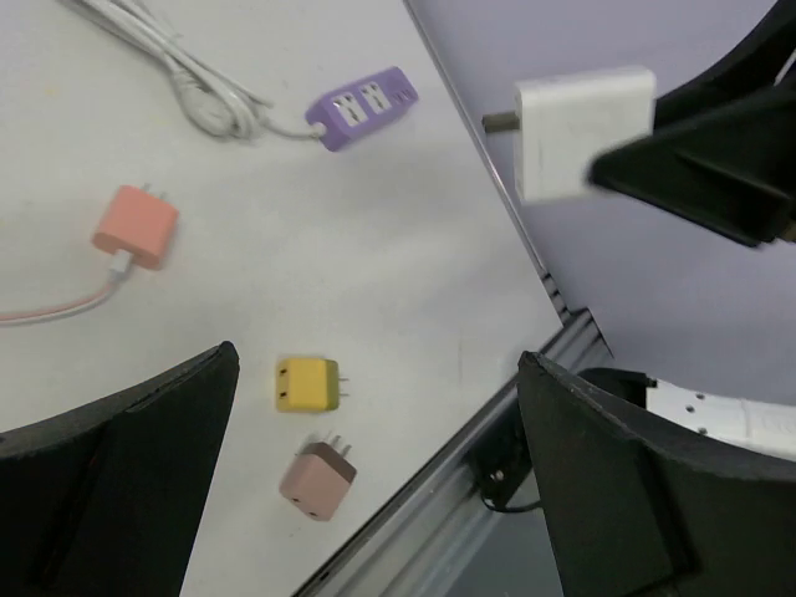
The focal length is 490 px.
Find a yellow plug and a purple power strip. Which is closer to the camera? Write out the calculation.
Yellow plug: at (307, 382), depth: about 38.3 cm
Purple power strip: at (366, 105), depth: about 52.4 cm
Compare the depths: 38.3 < 52.4
Answer: yellow plug
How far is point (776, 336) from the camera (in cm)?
62.9
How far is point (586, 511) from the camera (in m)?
0.10
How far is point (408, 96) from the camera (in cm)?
57.9
